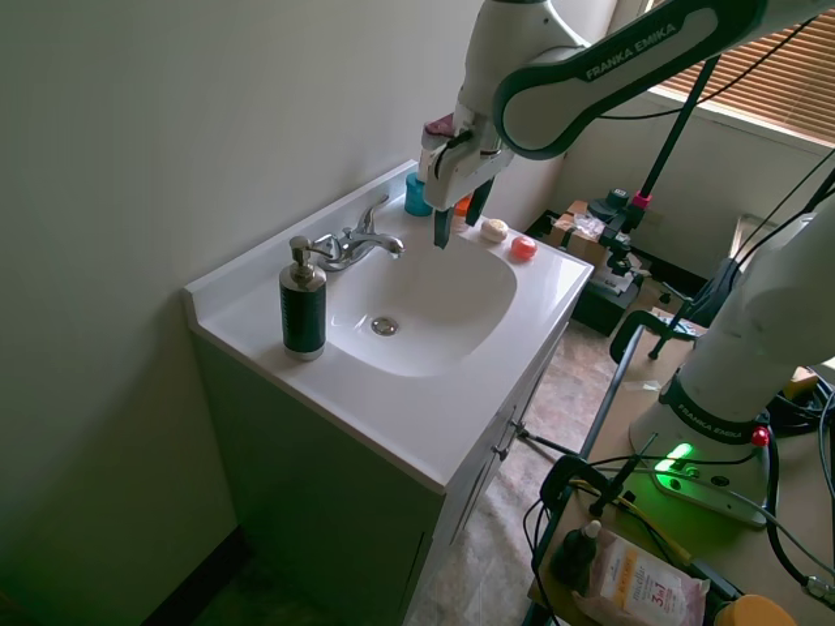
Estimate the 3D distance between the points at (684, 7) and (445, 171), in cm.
31.5
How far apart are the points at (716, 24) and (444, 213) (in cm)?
40.3
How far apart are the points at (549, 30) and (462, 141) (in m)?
0.16
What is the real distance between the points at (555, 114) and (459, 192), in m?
0.22
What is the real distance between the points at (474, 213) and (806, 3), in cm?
49.3
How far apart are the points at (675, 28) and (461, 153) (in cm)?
29.1
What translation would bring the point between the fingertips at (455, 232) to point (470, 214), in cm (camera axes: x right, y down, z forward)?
2.5, -3.3, 1.3
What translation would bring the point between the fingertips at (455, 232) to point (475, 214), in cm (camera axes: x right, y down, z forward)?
3.3, -3.2, 0.6
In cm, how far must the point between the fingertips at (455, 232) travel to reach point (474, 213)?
4.6
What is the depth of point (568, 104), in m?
0.54
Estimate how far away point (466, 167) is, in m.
0.72
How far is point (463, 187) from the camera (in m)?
0.74
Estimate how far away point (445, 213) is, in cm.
77.5
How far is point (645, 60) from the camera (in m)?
0.50
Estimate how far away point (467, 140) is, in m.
0.70
